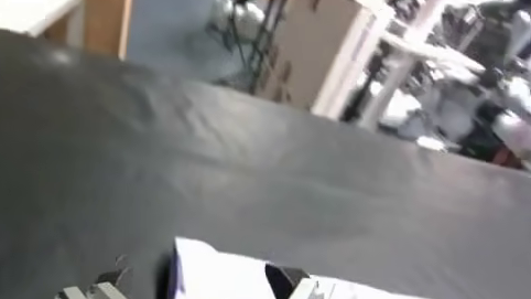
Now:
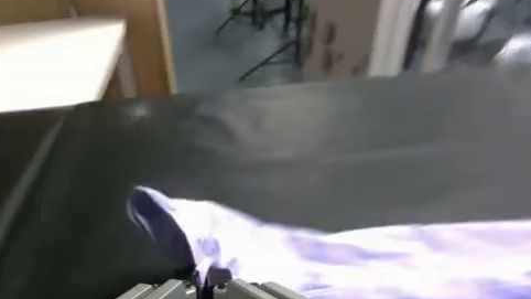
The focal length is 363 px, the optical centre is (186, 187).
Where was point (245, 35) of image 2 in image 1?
[213, 51]
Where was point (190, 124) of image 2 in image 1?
[111, 88]
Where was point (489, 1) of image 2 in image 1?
[415, 103]
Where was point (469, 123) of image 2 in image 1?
[371, 179]
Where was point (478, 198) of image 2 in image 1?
[357, 245]
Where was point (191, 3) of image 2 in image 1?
[172, 1]
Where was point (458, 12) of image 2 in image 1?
[391, 99]
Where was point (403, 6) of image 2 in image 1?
[352, 71]
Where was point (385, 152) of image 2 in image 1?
[290, 179]
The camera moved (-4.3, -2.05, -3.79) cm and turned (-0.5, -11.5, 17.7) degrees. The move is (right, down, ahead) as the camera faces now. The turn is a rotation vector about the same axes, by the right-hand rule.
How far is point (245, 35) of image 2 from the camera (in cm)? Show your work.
Match in image 1: (213, 51)
Lens distortion: small
Without the rotation = (213, 51) rotated by (0.5, 11.5, -17.7) degrees = (242, 31)
Disparity in y = 31 - 35 = -4 px, too small to triangulate
Estimated depth: about 311.6 cm
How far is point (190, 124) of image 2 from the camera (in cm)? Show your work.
Match in image 1: (111, 88)
Lens distortion: small
Without the rotation = (111, 88) rotated by (0.5, 11.5, -17.7) degrees = (158, 103)
Disparity in x = 158 - 190 = -32 px
Pixels from centre = 158 - 186 = -28 px
Depth = (focal length * move right - pixels from centre * move ahead) / disparity = (363 * (-4.3) - (-28) * (-3.79)) / (-32) = (-1560.9 - 106.12) / (-32) = -1667.02 / (-32) = 52.1 cm
